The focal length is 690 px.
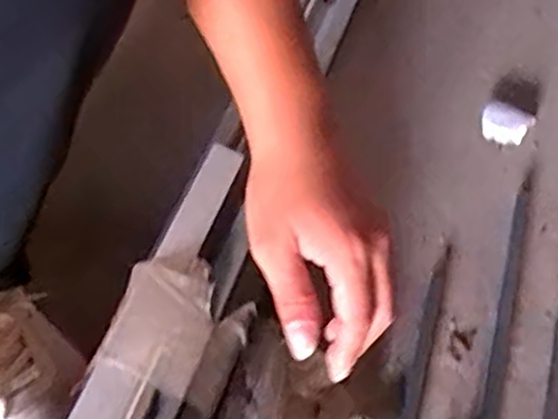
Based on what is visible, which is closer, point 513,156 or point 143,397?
point 143,397

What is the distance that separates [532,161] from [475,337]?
0.216 m

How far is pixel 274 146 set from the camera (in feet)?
1.357

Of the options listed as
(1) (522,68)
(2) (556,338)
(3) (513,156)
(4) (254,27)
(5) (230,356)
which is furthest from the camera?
(1) (522,68)

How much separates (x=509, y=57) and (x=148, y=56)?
42.8cm

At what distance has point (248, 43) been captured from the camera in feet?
1.345

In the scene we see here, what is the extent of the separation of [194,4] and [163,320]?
20.1cm

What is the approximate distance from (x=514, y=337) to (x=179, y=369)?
12.59 inches

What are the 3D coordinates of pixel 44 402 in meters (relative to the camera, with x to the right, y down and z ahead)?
(-0.169, 0.139, 0.500)

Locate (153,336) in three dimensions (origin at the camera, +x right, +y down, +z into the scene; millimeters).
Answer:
(-79, 80, 436)

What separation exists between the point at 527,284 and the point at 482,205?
9.2cm

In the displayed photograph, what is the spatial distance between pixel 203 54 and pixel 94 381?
39.9 cm

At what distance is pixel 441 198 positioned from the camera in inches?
27.46

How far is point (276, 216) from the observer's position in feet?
1.346

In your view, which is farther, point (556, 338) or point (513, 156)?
point (513, 156)

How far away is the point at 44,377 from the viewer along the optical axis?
0.508 m

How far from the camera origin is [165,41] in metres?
0.724

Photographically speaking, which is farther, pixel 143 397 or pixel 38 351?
pixel 38 351

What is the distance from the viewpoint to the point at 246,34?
410mm

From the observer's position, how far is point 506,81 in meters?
0.801

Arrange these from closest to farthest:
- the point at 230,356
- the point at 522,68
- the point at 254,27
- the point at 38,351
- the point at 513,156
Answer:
1. the point at 254,27
2. the point at 230,356
3. the point at 38,351
4. the point at 513,156
5. the point at 522,68

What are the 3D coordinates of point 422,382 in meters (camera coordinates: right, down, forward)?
(0.118, 0.142, 0.576)

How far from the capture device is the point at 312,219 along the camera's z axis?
408 millimetres
